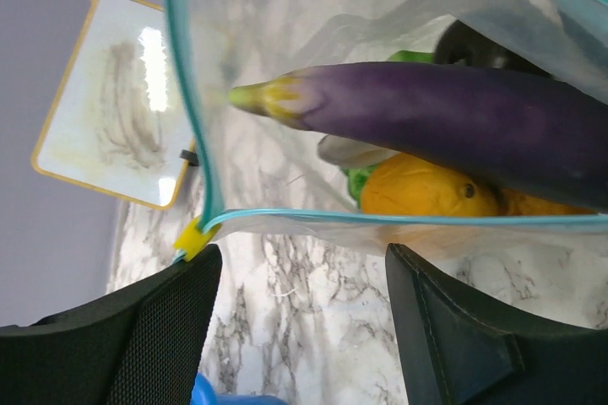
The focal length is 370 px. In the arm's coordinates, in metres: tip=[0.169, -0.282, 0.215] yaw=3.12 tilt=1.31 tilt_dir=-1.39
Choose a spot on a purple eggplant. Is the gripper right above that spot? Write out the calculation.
Purple eggplant: at (500, 124)
Going straight down, the gripper lands at: (456, 298)
Offset right in the picture ≈ 0.077 m
Offset up in the picture ≈ 0.040 m
Picture right, in the arm's axes = (cos(yaw), sin(yaw)) = (cos(3.12), sin(3.12)) = (-1.000, 0.022)
Picture up, in the arm's axes = (-sin(yaw), cos(yaw)) = (-0.022, -1.000)
Move = offset right * picture right + offset up * picture up = 0.077 * (-1.000, 0.022) + 0.040 * (-0.022, -1.000) = (-0.078, -0.038) m
Target = tip + move = (0.169, -0.282) + (-0.078, -0.038) = (0.091, -0.320) m
Distance to move = sqrt((-0.078)^2 + (-0.038)^2) = 0.087 m
Lined up (within 0.02 m)? 0.087 >= 0.02, so no
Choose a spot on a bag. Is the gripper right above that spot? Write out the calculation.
Bag: at (301, 189)
Going straight down, the gripper lands at: (456, 298)
Offset right in the picture ≈ -0.160 m
Offset up in the picture ≈ 0.138 m
Picture right, in the arm's axes = (cos(yaw), sin(yaw)) = (cos(3.12), sin(3.12)) = (-1.000, 0.022)
Picture up, in the arm's axes = (-sin(yaw), cos(yaw)) = (-0.022, -1.000)
Move = offset right * picture right + offset up * picture up = -0.160 * (-1.000, 0.022) + 0.138 * (-0.022, -1.000) = (0.157, -0.142) m
Target = tip + move = (0.169, -0.282) + (0.157, -0.142) = (0.326, -0.424) m
Distance to move = sqrt(0.157^2 + (-0.142)^2) = 0.212 m
Lined up (within 0.02 m)? 0.212 >= 0.02, so no
